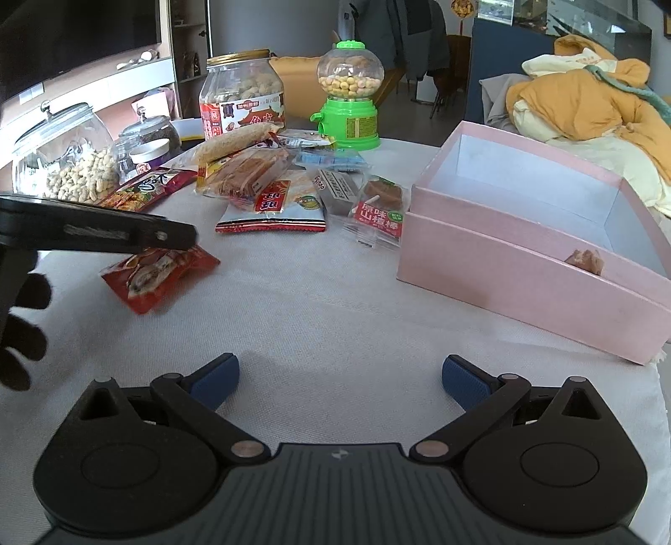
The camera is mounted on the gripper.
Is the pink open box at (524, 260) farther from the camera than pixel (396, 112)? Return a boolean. false
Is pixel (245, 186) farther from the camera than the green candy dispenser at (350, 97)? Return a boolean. false
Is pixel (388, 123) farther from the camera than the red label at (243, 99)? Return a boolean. true
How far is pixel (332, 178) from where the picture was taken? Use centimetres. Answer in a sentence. Seen from the camera, pixel (332, 178) lies at a depth of 26.9 centimetres.
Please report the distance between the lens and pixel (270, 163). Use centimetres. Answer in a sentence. From where the picture was taken, pixel (270, 163) is about 25.9 centimetres away.
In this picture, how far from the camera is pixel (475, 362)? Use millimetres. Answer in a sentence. In this image, the depth of pixel (475, 362) is roughly 153 millimetres.
